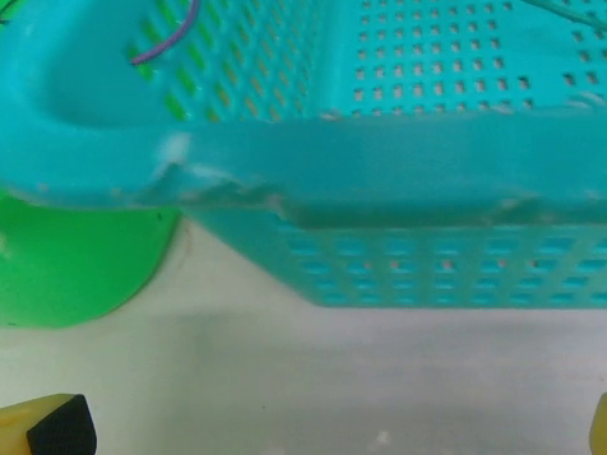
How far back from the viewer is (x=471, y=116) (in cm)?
5.8

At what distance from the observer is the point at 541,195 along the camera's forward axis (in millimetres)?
53

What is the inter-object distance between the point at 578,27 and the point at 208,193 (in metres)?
0.230

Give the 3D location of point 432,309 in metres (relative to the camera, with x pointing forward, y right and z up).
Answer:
(0.157, 0.041, -0.026)

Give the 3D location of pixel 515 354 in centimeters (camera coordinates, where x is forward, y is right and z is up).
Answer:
(14.5, 6.3, -3.8)

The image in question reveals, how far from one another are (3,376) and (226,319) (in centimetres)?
8.2

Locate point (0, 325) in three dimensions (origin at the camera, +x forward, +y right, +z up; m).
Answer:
(0.180, -0.106, -0.034)

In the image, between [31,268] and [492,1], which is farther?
[492,1]

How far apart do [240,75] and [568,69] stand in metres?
0.144

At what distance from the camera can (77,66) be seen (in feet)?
0.311

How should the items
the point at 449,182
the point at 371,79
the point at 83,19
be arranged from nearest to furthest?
the point at 449,182
the point at 83,19
the point at 371,79

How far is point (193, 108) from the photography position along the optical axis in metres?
0.130

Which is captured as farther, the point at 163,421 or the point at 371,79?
the point at 371,79

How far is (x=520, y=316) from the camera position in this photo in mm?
152

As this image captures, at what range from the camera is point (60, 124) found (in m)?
0.076

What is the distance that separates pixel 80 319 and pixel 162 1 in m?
0.112

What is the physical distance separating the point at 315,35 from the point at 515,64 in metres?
0.093

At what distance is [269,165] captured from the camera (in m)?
0.062

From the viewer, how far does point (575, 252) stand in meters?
0.098

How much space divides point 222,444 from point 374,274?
7.2 centimetres

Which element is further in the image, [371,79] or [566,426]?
[371,79]

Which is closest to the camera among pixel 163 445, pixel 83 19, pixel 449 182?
pixel 449 182

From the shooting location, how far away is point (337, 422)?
145mm
